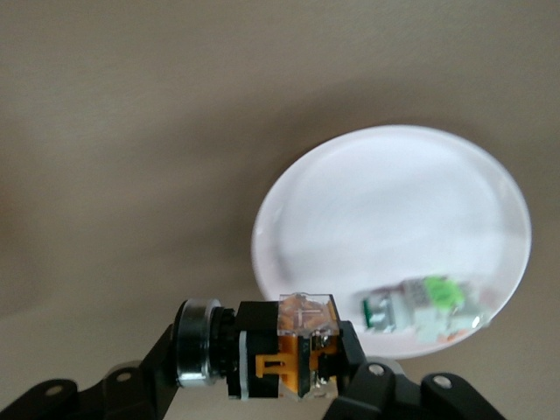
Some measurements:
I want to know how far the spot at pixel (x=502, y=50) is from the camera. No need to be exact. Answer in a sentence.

It's roughly 19 centimetres from the lens.

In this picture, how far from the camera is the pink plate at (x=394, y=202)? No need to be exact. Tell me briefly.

About 23 centimetres.

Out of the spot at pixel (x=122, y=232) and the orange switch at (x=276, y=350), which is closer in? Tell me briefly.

The orange switch at (x=276, y=350), it seems.

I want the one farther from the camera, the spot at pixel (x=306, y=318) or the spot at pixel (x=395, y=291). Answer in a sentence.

The more distant is the spot at pixel (x=395, y=291).

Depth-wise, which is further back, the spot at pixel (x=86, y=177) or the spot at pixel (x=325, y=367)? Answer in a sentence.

I'd go with the spot at pixel (x=86, y=177).

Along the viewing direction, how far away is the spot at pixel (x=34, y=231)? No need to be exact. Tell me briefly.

Close to 29 centimetres.

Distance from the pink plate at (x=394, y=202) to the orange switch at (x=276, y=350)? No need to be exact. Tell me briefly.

About 15 centimetres, straight-line.

